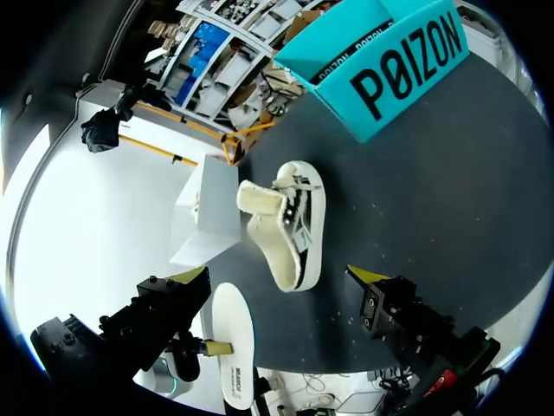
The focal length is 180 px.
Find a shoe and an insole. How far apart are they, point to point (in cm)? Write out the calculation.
Shoe: at (294, 230), depth ≈ 29.1 cm
Insole: at (235, 351), depth ≈ 21.6 cm
Gap in the image plane ≈ 21.2 cm
Depth gap = 29.1 − 21.6 = 7.5 cm
Distance = √(gap in the image plane² + depth gap²) = √(21.2² + 7.5²) = 22.5 cm
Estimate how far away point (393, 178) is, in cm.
25.0
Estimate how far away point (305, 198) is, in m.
0.320
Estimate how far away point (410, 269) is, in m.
0.196
